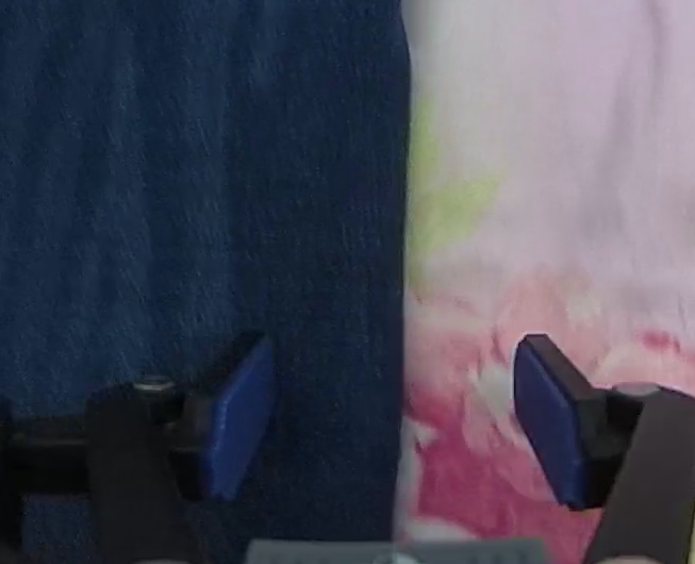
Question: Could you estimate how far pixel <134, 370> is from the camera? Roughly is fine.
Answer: 176 millimeters

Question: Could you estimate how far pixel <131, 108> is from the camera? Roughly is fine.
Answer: 199 millimeters

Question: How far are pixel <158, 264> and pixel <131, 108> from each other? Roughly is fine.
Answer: 45 millimeters

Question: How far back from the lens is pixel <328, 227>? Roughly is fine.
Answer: 180 millimeters

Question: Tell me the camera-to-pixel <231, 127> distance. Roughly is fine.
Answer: 191 millimeters

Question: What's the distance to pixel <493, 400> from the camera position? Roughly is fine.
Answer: 165 millimeters

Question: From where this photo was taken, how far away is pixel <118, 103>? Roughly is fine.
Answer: 200 millimeters

